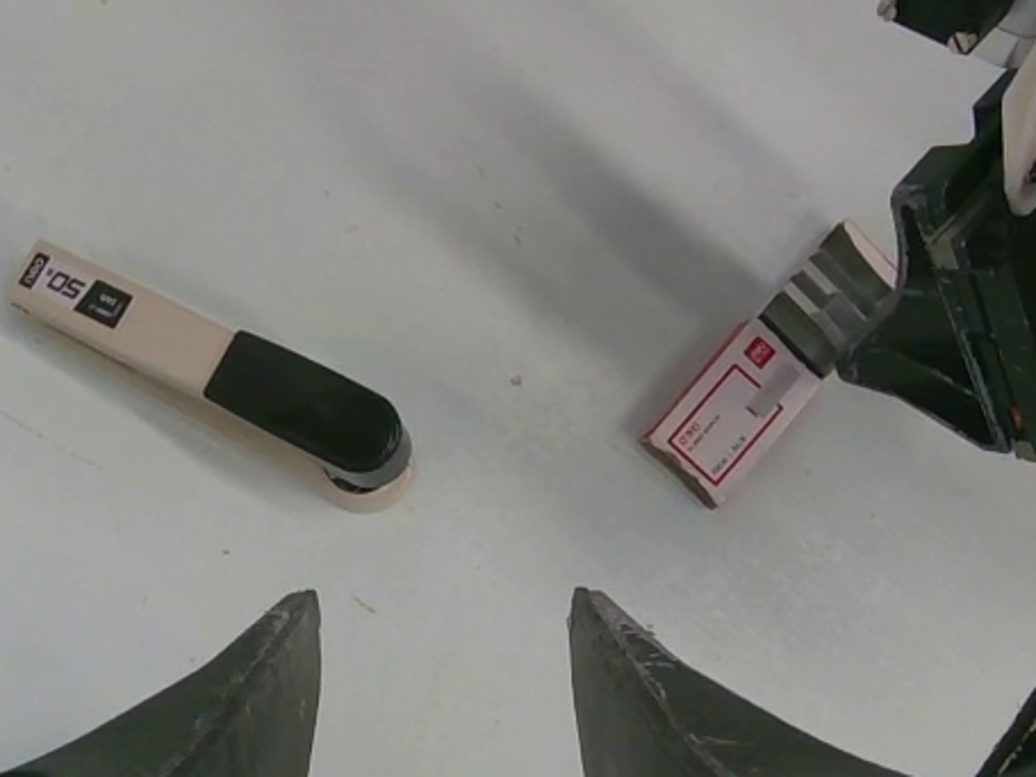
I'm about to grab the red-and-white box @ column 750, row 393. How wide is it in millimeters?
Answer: 39
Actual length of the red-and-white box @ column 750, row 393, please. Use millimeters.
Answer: 66
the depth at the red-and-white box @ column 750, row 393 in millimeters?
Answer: 346
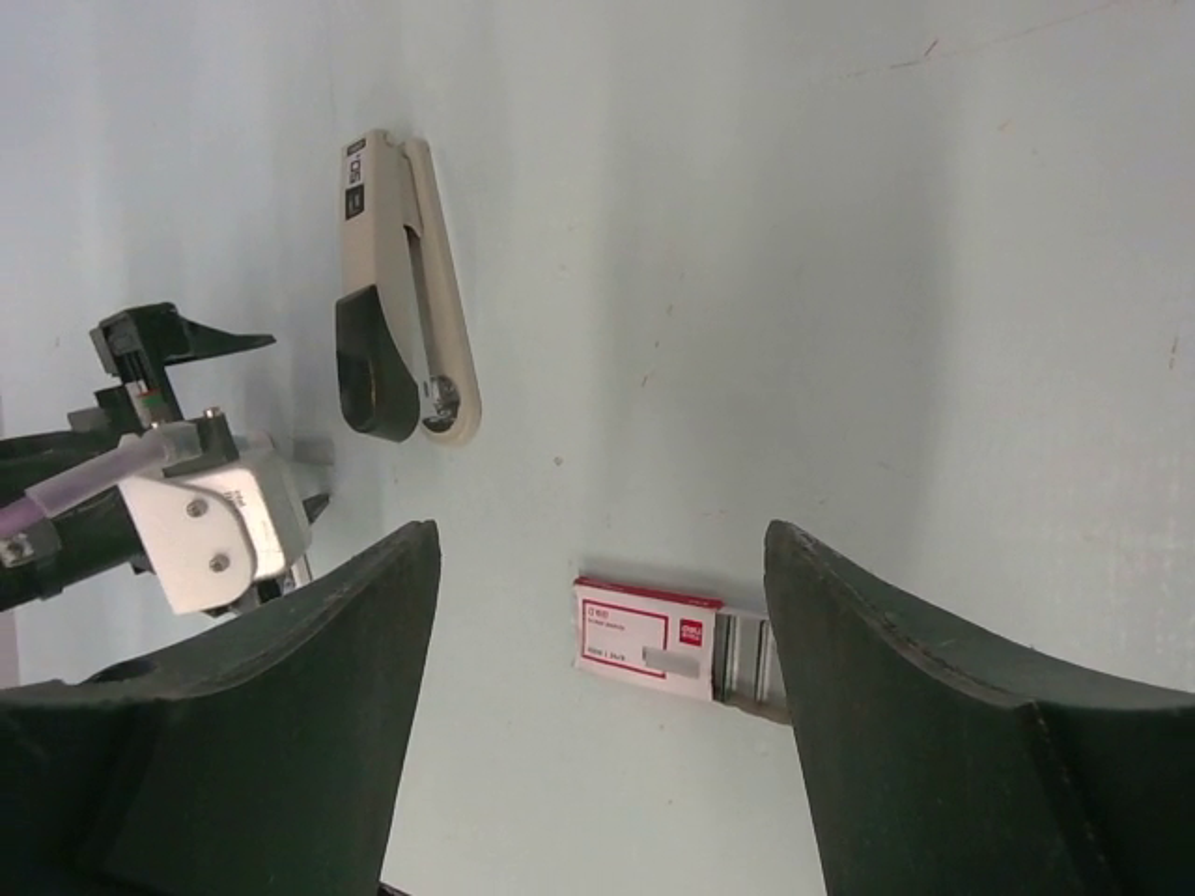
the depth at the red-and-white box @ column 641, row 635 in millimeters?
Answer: 302
